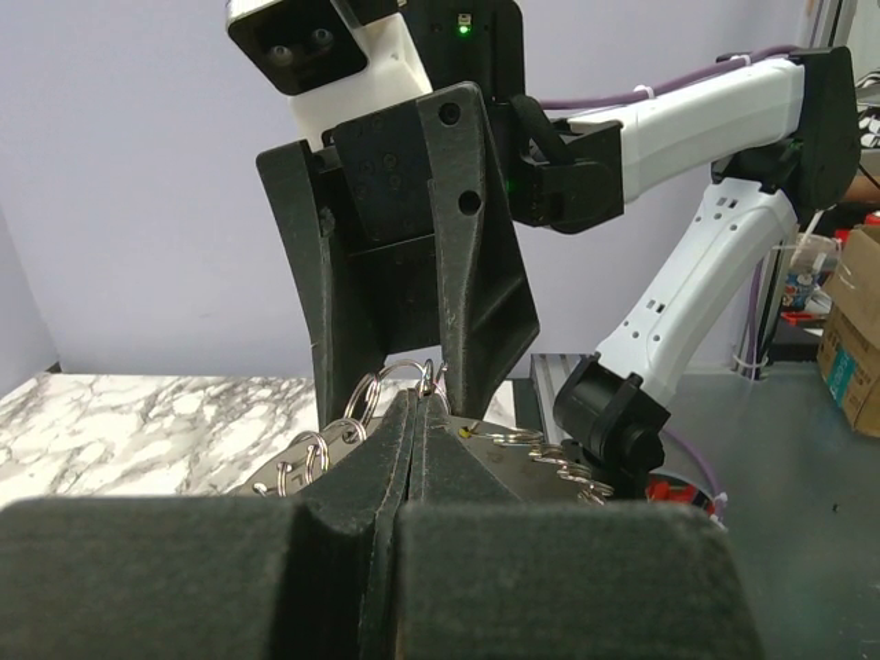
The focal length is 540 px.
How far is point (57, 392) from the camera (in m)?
0.746
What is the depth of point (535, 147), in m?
0.305
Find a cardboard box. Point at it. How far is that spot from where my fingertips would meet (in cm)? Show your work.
Where the fingertips would meet: at (420, 404), depth ≈ 14.9 cm
Cardboard box: at (850, 340), depth ≈ 64.0 cm
Forward = object depth - fingertip depth = 64.0 - 14.9 = 49.1 cm
Right of the fingertips ≈ 49.5 cm
Down from the fingertips ≈ -1.4 cm
Straight-line distance = √(forward² + right² + down²) = √(49.1² + 49.5² + (-1.4)²) = 69.7 cm
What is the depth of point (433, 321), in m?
0.234
